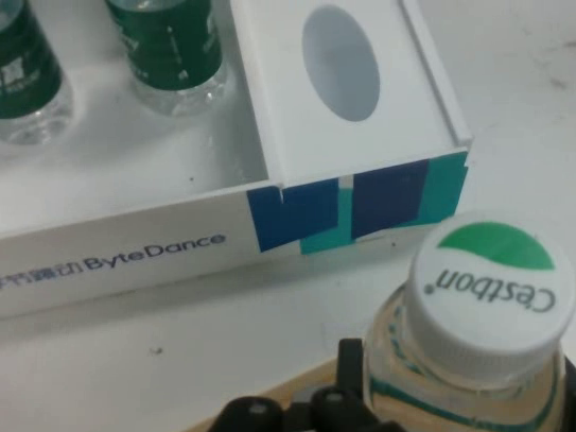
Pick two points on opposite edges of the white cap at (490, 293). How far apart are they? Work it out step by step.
True size ≈ 3.8 cm
Edges: (453, 379), (522, 220)
Size in pixels = √((522 - 453)² + (379 - 220)²) = 173 px
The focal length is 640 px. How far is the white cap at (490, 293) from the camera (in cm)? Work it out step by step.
Depth = focal length × true size / size in pixels = 640 × 3.8 / 173 = 14.1 cm
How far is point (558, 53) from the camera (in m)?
0.471
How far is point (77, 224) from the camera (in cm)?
31.7
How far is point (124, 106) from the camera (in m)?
0.448
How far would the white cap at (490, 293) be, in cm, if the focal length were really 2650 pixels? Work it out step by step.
Depth = focal length × true size / size in pixels = 2650 × 3.8 / 173 = 58.2 cm
